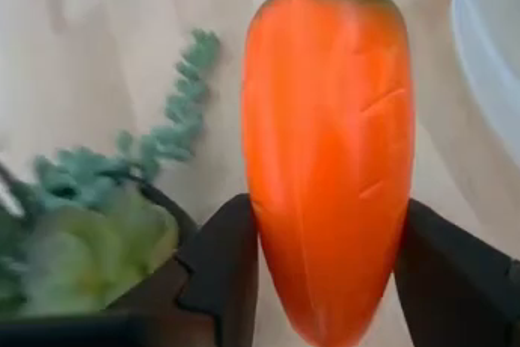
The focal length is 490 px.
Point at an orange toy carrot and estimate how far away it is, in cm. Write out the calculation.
Position in the image: (327, 91)
Edges: (243, 121), (412, 121)
Size in the image = 412 − 243 = 169 px
Physical size ≈ 3.3 cm
Distance from the camera = focal length × physical size ÷ size in the image = 490 × 3.3 ÷ 169 = 9.6 cm
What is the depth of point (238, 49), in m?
0.278
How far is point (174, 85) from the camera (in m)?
0.287
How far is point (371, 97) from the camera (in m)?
0.091
